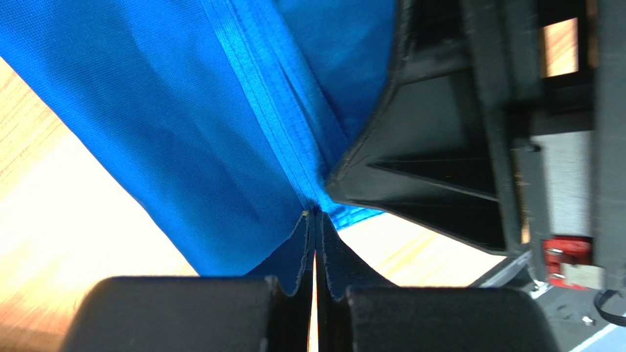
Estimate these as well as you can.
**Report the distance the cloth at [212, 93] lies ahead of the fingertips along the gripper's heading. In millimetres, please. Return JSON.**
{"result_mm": 25}

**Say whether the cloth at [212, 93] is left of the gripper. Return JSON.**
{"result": true}

